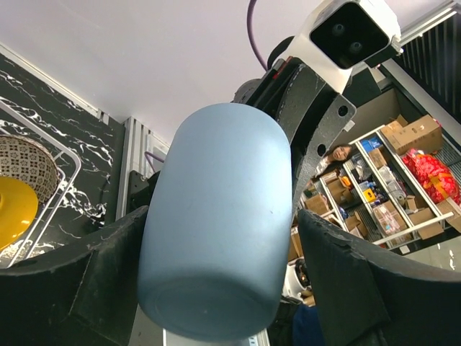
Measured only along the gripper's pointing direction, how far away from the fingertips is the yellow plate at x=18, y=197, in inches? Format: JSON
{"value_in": 4.7}
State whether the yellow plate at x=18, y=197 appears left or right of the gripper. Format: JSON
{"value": "left"}
